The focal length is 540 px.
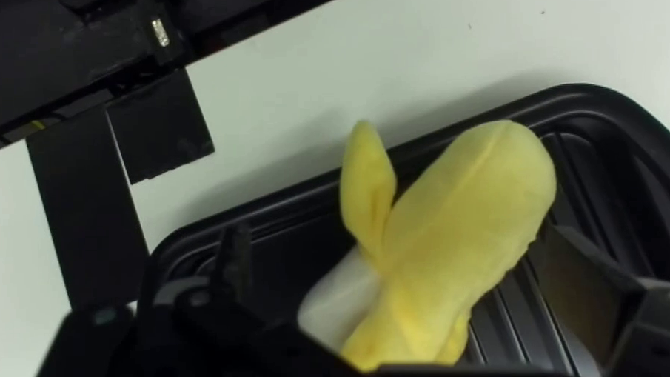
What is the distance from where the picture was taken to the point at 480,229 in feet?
0.676

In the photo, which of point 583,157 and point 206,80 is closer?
point 583,157

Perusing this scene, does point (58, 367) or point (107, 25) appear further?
point (107, 25)

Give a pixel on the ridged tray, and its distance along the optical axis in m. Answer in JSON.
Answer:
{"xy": [665, 217], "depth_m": 0.234}

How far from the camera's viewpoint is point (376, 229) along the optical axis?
21.8 centimetres

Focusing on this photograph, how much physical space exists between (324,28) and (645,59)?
15.3 centimetres

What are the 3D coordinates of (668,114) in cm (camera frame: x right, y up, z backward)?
(15.3, 3.4, -26.4)

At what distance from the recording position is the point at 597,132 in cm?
24.5

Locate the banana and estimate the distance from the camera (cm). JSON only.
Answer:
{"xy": [469, 203], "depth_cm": 20.7}

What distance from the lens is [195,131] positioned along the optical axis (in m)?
0.282

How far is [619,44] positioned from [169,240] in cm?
23.1

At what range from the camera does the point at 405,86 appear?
0.275 metres

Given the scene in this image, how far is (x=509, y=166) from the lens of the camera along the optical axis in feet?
0.679

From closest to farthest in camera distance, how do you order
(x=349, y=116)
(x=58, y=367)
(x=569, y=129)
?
(x=58, y=367)
(x=569, y=129)
(x=349, y=116)

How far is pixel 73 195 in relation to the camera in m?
0.284

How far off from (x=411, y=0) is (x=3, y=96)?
269mm

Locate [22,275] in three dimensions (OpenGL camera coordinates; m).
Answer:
(-0.168, -0.047, -0.281)

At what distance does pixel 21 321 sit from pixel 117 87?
156mm

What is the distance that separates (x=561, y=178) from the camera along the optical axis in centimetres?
25.6
